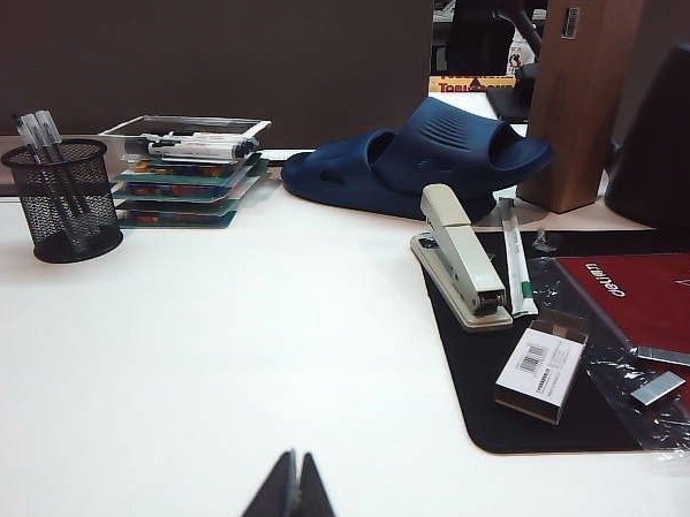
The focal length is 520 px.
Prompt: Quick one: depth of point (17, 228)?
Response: 57.6 cm

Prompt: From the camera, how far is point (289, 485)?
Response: 9.0 cm

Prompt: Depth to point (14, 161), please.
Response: 49.8 cm

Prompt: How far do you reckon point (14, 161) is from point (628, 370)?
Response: 54.6 cm

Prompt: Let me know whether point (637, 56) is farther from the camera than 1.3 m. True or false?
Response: false

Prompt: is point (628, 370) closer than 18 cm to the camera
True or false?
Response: false

